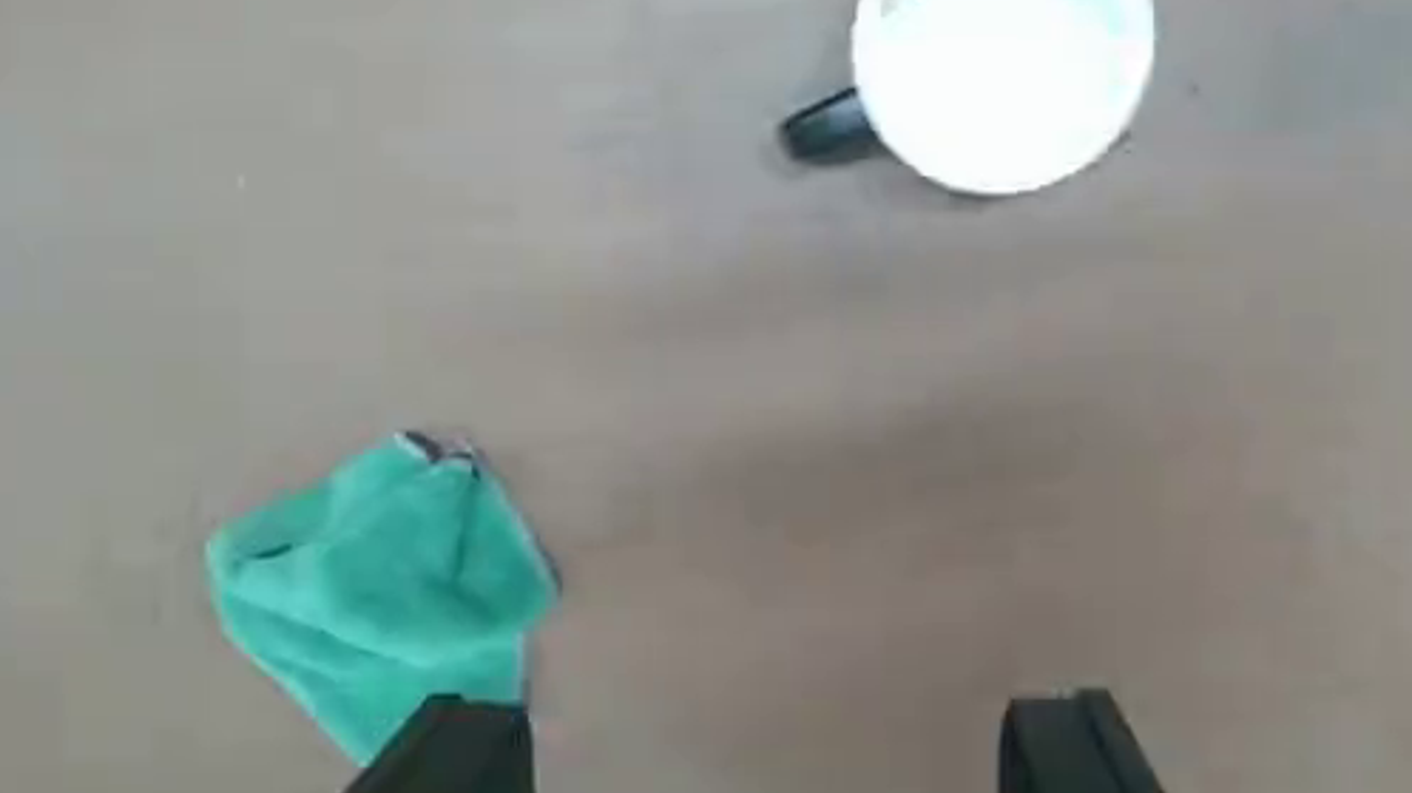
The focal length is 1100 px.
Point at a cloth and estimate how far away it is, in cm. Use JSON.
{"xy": [384, 586], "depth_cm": 44.1}
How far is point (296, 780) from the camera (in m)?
0.495
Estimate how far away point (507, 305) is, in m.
0.451
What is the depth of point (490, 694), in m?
0.475
